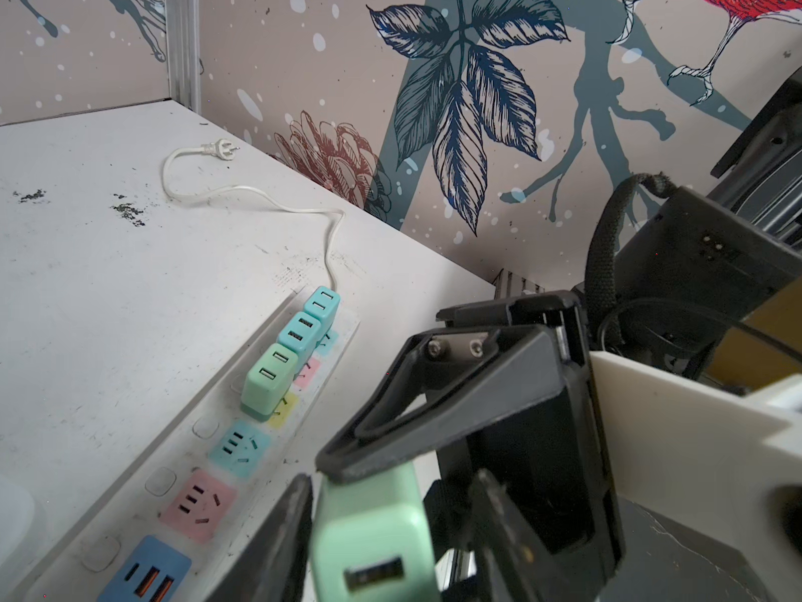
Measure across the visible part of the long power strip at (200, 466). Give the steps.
Actual span ≈ 8.0 cm
Endpoints: (166, 436), (250, 511)
Apparent span = √((250 − 166)² + (511 − 436)²) = 113 px
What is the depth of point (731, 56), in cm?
41.0
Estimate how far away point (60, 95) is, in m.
0.52
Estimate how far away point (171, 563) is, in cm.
20.6
